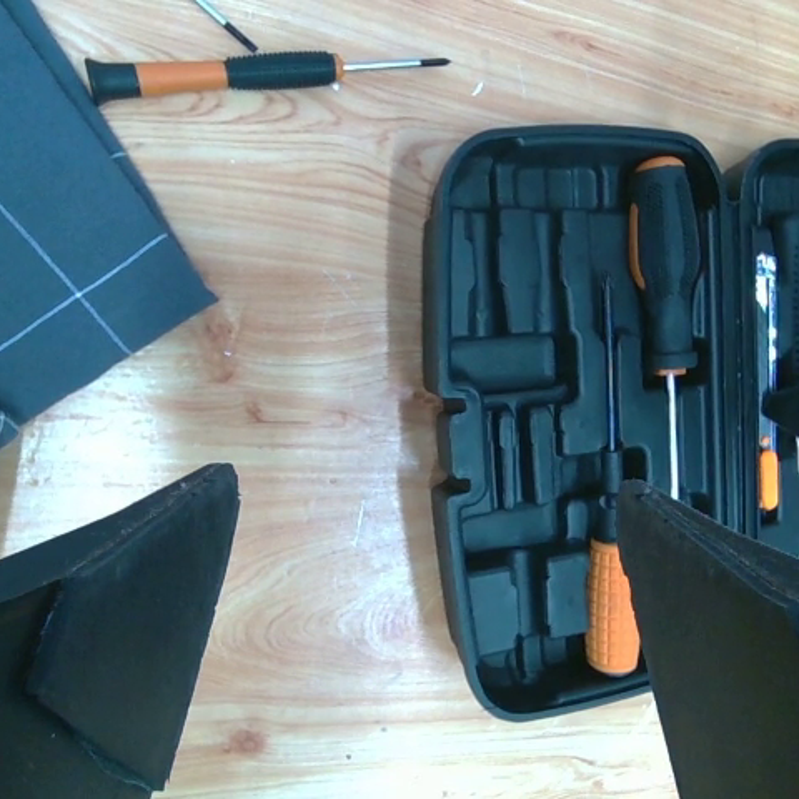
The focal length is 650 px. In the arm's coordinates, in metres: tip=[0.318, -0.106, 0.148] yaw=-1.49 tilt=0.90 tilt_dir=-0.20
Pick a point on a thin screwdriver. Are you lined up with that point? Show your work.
Thin screwdriver: pixel (270, 70)
Where the gripper would land if lowered straight down: (323, 442)
Error right in the image ≈ -0.026 m
Error up in the image ≈ 0.145 m
Image right, in the arm's axes = (cos(yaw), sin(yaw)) = (cos(-1.49), sin(-1.49)) = (0.081, -0.997)
Image up, in the arm's axes = (-sin(yaw), cos(yaw)) = (0.997, 0.081)
Move = error right × image right + error up × image up = -0.026 × (0.081, -0.997) + 0.145 × (0.997, 0.081) = (0.142, 0.038) m
Target = tip + move = (0.318, -0.106) + (0.142, 0.038) = (0.460, -0.068) m
Distance to move = √(0.142² + 0.038²) = 0.147 m
Lined up (within 0.02 m)? 0.147 ≥ 0.02, so no
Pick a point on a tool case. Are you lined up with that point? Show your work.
Tool case: pixel (528, 220)
Where the gripper would land if lowered straight down: (323, 442)
Error right in the image ≈ 0.081 m
Error up in the image ≈ 0.095 m
Image right, in the arm's axes = (cos(yaw), sin(yaw)) = (cos(-1.49), sin(-1.49)) = (0.081, -0.997)
Image up, in the arm's axes = (-sin(yaw), cos(yaw)) = (0.997, 0.081)
Move = error right × image right + error up × image up = 0.081 × (0.081, -0.997) + 0.095 × (0.997, 0.081) = (0.101, -0.073) m
Target = tip + move = (0.318, -0.106) + (0.101, -0.073) = (0.419, -0.179) m
Distance to move = √(0.101² + (-0.073)²) = 0.125 m
Lined up (within 0.02 m)? 0.125 ≥ 0.02, so no
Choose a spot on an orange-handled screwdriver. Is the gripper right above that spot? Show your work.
Orange-handled screwdriver: pixel (613, 645)
Where the gripper would land if lowered straight down: (323, 442)
Error right in the image ≈ 0.131 m
Error up in the image ≈ -0.093 m
Image right, in the arm's axes = (cos(yaw), sin(yaw)) = (cos(-1.49), sin(-1.49)) = (0.081, -0.997)
Image up, in the arm's axes = (-sin(yaw), cos(yaw)) = (0.997, 0.081)
Move = error right × image right + error up × image up = 0.131 × (0.081, -0.997) + (-0.093) × (0.997, 0.081) = (-0.082, -0.138) m
Target = tip + move = (0.318, -0.106) + (-0.082, -0.138) = (0.236, -0.244) m
Distance to move = √((-0.082)² + (-0.138)²) = 0.161 m
Lined up (within 0.02 m)? 0.161 ≥ 0.02, so no
